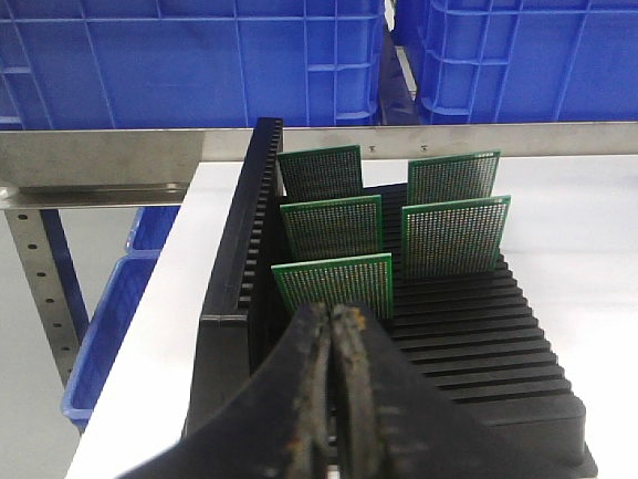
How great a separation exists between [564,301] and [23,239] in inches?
27.35

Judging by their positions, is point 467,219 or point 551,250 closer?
point 467,219

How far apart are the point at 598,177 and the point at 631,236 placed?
4.37 inches

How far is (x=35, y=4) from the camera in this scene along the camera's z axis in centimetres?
48.6

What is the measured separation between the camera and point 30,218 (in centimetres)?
74.2

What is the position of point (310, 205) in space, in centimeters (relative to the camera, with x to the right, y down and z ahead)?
(-0.5, -2.0, 31.9)

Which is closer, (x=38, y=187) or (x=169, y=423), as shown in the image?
(x=169, y=423)

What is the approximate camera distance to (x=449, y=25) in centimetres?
51.1

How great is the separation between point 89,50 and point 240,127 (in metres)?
0.159

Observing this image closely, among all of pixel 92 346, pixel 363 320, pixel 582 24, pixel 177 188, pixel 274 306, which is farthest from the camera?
pixel 92 346

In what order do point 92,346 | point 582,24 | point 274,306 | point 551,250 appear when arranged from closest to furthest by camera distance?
point 274,306 → point 551,250 → point 582,24 → point 92,346

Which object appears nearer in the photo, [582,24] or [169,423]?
[169,423]

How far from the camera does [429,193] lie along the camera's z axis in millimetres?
384

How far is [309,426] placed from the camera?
2.98 inches

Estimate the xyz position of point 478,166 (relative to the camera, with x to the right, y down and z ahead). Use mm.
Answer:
(110, -50, 370)

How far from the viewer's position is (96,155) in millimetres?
583

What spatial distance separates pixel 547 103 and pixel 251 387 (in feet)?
1.863

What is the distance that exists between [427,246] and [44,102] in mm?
433

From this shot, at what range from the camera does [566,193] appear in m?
0.514

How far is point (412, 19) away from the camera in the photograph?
2.083 ft

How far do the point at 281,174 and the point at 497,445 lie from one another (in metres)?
0.337

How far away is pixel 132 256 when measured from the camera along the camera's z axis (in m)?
0.972

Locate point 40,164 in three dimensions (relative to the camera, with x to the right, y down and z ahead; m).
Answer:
(-0.299, -0.081, 0.589)
